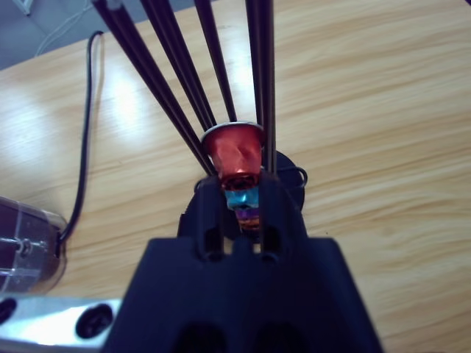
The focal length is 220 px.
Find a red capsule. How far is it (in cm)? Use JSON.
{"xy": [232, 143], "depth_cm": 10.5}
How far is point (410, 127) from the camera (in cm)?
24.6
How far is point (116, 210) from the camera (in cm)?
25.3
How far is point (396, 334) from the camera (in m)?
0.18
